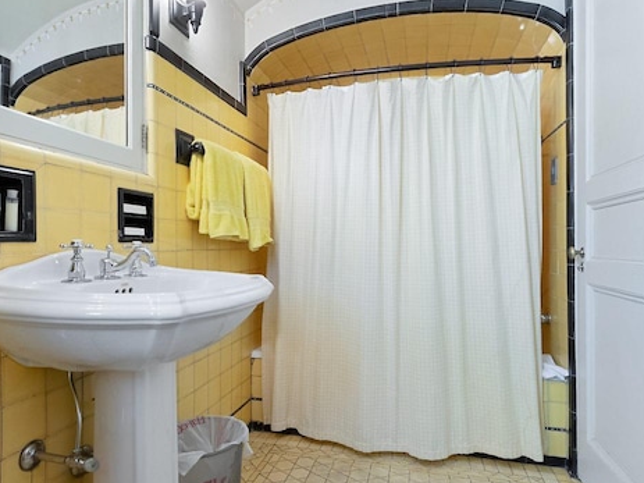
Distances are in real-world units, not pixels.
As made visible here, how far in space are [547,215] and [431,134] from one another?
68cm

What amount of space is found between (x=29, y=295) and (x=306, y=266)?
49.1 inches

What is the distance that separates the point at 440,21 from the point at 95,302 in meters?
1.99

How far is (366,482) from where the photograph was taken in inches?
60.7

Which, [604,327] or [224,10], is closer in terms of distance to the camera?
[604,327]

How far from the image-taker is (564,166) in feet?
5.37

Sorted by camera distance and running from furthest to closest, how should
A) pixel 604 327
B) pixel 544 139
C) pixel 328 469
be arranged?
pixel 544 139 → pixel 328 469 → pixel 604 327

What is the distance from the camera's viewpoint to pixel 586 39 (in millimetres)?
1490

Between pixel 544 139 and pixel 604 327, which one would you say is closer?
pixel 604 327

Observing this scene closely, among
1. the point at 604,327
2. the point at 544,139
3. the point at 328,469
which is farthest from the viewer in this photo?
the point at 544,139

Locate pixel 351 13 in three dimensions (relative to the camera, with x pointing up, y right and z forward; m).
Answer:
(1.08, 0.14, 1.87)

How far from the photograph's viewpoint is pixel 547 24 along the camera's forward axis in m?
1.70

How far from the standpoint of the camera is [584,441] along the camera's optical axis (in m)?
1.50

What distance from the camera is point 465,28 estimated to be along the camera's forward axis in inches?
77.7

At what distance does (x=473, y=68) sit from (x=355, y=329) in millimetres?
1571

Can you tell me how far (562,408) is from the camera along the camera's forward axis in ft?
5.33

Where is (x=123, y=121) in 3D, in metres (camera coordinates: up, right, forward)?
(0.37, -0.62, 1.23)

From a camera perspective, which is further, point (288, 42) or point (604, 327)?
point (288, 42)

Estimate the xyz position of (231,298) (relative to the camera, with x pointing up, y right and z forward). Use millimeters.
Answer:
(-107, -171, 746)

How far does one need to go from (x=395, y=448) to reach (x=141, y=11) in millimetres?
1926

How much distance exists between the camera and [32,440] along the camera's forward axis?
37.1 inches

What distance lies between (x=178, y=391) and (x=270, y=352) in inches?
23.6

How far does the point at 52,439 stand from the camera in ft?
3.25
